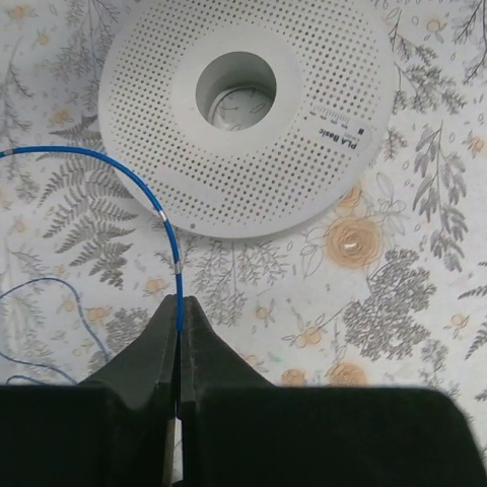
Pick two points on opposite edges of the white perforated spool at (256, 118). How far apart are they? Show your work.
Physical size ≈ 19.5 cm
Edges: (99, 118), (388, 118)
Size in pixels = 388 - 99 = 289 px
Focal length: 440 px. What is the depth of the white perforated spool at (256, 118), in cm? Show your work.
Depth = focal length * physical size / size in pixels = 440 * 19.5 / 289 = 29.7 cm
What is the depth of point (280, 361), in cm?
34.3
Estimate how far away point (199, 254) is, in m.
0.36
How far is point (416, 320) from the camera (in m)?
0.32
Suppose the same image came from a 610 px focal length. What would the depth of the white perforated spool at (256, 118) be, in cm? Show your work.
Depth = focal length * physical size / size in pixels = 610 * 19.5 / 289 = 41.2 cm
